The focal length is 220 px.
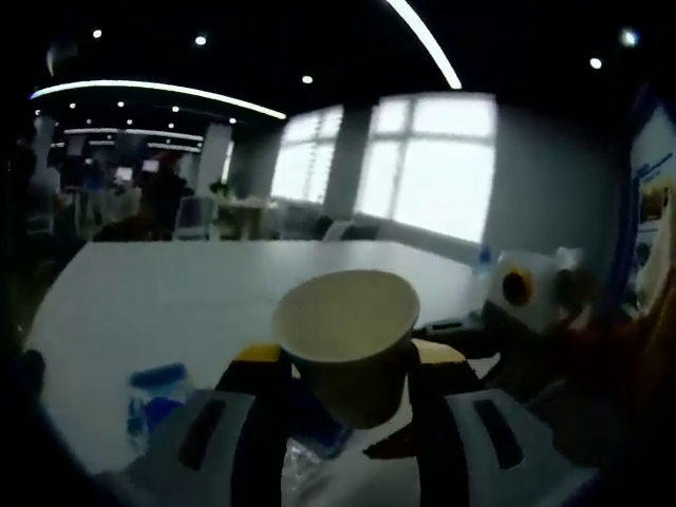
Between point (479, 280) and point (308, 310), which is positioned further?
point (479, 280)

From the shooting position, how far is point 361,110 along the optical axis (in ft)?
9.49

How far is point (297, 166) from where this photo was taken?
385.8cm

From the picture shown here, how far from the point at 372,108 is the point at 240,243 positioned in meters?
2.80

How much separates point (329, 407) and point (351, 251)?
4.133ft

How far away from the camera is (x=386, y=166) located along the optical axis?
2.72 metres

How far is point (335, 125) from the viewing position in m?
3.23

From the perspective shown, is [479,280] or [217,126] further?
[217,126]

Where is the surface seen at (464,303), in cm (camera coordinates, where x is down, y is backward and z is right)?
(22.5, -79.6, 47.1)

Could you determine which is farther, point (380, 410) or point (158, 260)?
point (158, 260)

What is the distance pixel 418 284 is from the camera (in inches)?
37.33

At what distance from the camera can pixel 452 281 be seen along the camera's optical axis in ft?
3.63

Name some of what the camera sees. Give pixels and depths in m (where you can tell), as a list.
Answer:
- blue cap (158, 375)
- white table (191, 297): 0.452 m
- paper cup (351, 343)

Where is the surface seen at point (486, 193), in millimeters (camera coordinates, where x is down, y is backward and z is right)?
(-551, -1933, 1427)

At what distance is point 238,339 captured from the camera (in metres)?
0.37

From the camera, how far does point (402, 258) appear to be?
1.46 metres

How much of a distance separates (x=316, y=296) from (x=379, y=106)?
3331mm

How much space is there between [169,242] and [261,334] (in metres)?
0.76
